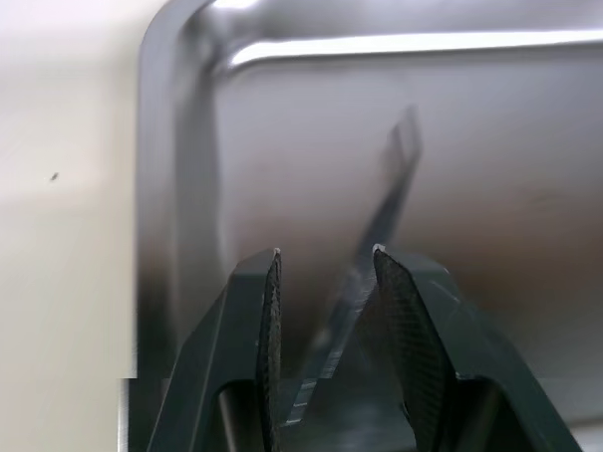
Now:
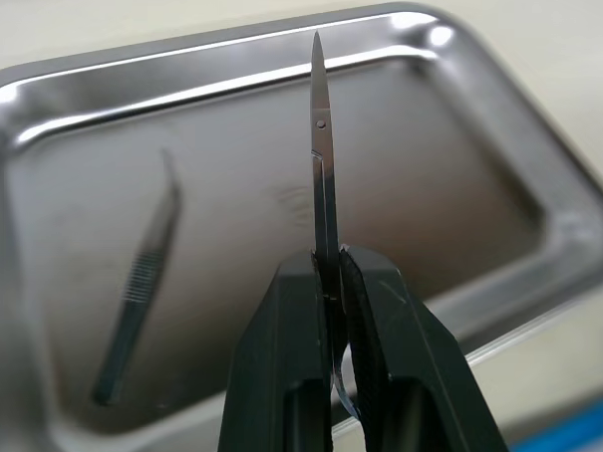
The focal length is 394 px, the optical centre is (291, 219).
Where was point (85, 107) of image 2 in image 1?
[313, 34]
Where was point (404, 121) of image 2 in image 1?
out of view
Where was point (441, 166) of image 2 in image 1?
out of view
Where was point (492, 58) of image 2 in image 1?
out of view
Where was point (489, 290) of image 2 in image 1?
out of view
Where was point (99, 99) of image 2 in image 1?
[327, 29]
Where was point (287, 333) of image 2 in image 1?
on the gripper
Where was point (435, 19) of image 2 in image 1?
out of view
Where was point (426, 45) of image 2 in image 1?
out of view
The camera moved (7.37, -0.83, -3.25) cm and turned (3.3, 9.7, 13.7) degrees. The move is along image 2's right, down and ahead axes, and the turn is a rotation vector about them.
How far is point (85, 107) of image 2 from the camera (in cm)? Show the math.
Same point in image 1: (313, 34)
Lens distortion: small
Without the rotation = (313, 34) rotated by (-3.3, -9.7, -13.7) degrees = (206, 66)
Disparity in x = 206 - 85 = 121 px
Pixels from centre = 206 - 291 = -85 px
Depth = (focal length * move right - pixels from centre * move ahead) / disparity = (394 * 7.37 - (-85) * (-3.25)) / 121 = (2903.78 - 276.25) / 121 = 2627.53 / 121 = 21.7 cm
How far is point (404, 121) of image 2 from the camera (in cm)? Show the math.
Same point in image 1: out of view, so can't triangulate
Depth by eye: about 26.1 cm
